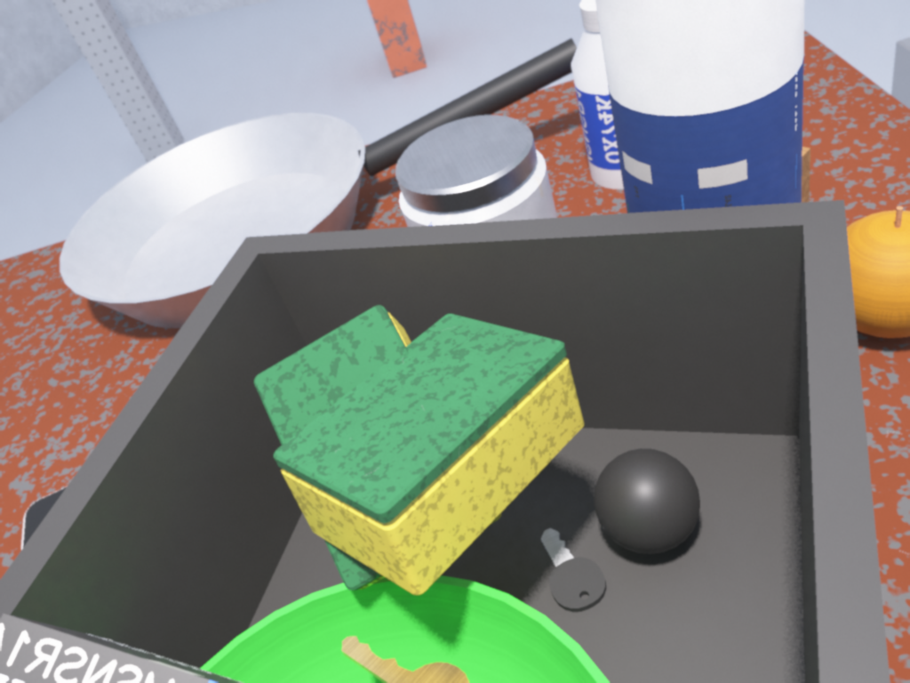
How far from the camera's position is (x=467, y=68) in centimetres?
251.3

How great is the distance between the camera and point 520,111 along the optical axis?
668 mm

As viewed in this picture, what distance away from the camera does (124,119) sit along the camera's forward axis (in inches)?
99.36

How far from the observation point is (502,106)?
22.73 inches

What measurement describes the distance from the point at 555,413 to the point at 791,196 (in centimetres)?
14.6

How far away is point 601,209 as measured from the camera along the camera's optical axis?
536 millimetres

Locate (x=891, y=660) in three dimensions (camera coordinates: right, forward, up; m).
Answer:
(0.156, 0.288, -0.114)

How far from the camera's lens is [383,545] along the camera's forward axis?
9.84 inches

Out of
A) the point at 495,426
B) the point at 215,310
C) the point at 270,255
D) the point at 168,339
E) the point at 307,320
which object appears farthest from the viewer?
the point at 168,339

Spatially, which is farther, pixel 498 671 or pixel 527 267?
pixel 527 267

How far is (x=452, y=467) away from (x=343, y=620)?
0.299 feet

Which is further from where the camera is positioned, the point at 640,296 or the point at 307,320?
the point at 307,320

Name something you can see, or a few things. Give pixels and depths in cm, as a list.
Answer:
- pan (248,195): 68.0 cm
- sponge (433,446): 25.5 cm

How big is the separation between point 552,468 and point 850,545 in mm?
197

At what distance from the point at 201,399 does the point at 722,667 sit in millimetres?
230

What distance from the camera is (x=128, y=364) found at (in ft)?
1.810

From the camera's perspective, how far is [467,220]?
42.3 centimetres

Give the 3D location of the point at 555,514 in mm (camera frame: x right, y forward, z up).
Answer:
(46, 368, -79)
